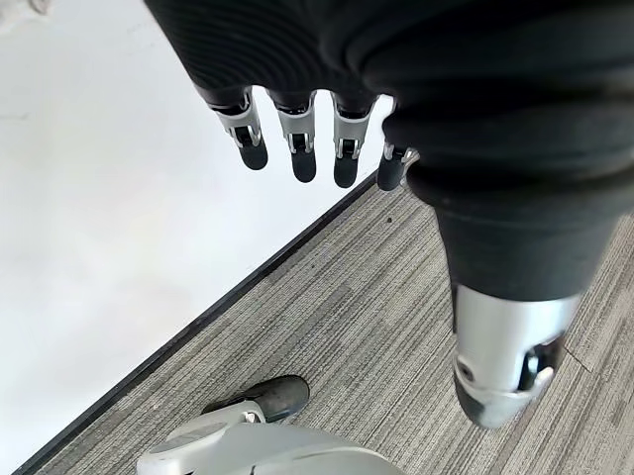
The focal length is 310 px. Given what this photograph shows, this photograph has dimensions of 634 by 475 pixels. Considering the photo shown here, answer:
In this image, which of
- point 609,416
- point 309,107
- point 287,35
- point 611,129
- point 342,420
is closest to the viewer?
point 611,129

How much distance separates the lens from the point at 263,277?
615 millimetres

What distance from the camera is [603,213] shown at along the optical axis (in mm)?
45

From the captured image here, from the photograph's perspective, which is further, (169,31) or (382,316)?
(382,316)

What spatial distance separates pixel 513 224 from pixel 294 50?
5.4 cm

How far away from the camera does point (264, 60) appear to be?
0.069m

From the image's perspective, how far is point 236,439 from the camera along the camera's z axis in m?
0.218

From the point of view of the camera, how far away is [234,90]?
93mm

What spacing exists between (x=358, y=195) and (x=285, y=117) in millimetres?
587

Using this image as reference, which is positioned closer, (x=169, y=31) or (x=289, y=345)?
(x=169, y=31)

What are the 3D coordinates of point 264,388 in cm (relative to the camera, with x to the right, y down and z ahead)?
(-10.5, 23.4, 54.0)

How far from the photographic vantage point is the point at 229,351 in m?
0.562

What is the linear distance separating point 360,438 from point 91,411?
440mm

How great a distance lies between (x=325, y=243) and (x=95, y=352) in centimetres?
42.3

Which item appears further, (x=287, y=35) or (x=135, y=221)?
(x=135, y=221)

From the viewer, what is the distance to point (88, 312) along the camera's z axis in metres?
0.353

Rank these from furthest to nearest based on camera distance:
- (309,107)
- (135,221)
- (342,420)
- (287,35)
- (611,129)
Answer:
(342,420), (135,221), (309,107), (287,35), (611,129)

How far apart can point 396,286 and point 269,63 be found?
0.628 metres

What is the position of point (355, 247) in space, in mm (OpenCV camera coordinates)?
(65, -13, 674)

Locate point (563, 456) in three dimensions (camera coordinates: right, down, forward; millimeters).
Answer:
(475, 407, 620)

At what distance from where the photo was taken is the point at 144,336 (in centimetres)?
46.8

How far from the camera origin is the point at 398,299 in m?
0.656

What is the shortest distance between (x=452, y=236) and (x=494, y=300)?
0.052ft
